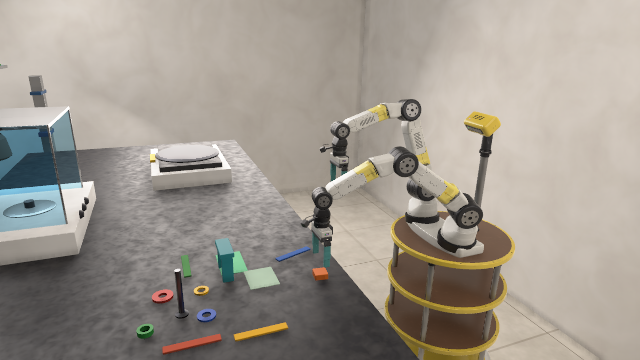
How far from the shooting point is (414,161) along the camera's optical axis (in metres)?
1.580

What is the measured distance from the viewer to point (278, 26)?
4.358 m

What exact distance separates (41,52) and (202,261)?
10.188 feet

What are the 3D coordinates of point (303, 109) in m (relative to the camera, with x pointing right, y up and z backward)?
(-0.192, 0.819, -4.751)

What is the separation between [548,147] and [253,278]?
209.2 centimetres

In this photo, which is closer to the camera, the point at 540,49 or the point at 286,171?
the point at 540,49

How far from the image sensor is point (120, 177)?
2840 mm

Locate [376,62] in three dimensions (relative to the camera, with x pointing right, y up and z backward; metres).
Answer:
(0.628, 1.305, -4.545)

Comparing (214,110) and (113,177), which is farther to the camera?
(214,110)

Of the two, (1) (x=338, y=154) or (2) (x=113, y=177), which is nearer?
(1) (x=338, y=154)

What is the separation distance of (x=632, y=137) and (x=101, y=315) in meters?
2.628

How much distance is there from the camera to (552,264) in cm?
270.5

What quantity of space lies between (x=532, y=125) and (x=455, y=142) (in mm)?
780

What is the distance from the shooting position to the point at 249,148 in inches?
183.28

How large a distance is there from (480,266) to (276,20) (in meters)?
3.502

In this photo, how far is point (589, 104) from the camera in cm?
236.5

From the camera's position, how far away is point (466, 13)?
3.197 meters

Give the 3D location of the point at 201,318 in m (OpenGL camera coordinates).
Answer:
(-0.412, -0.482, -1.423)

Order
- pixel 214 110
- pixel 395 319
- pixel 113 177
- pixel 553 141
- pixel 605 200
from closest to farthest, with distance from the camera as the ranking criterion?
1. pixel 395 319
2. pixel 605 200
3. pixel 553 141
4. pixel 113 177
5. pixel 214 110

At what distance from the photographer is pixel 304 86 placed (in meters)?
4.669

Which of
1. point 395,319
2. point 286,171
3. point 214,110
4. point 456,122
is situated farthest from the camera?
point 286,171

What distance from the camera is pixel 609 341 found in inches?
94.43

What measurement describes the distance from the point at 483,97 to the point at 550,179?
0.820 metres
